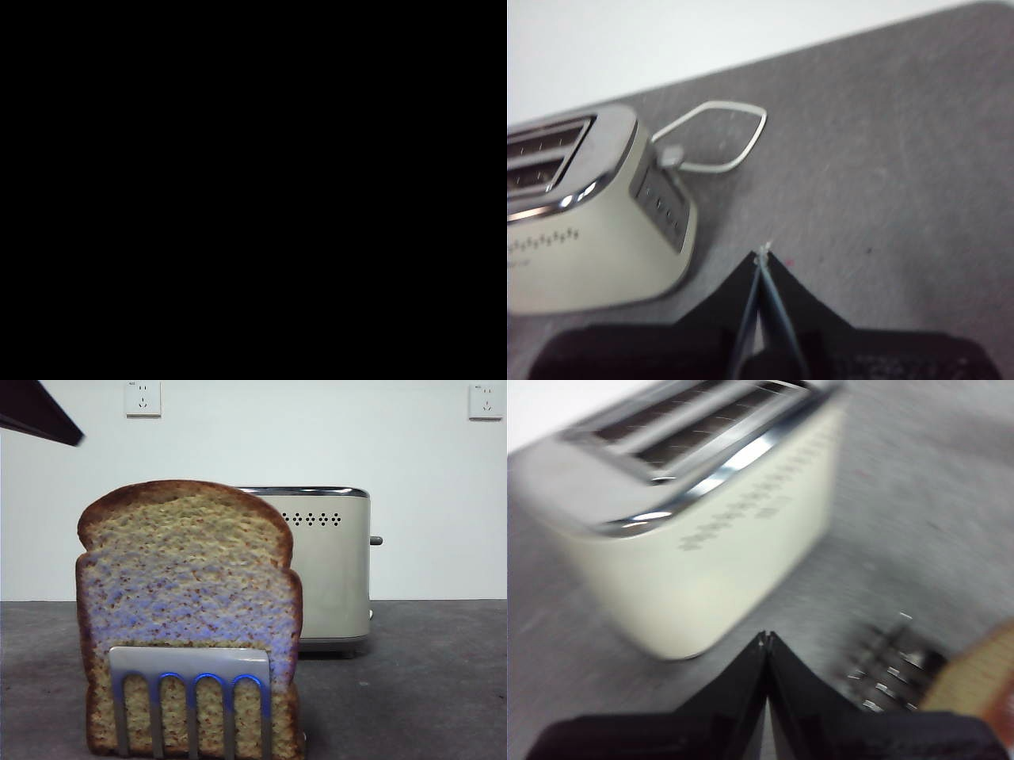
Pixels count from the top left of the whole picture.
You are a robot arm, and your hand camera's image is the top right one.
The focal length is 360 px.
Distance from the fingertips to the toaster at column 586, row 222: 22.1 centimetres.
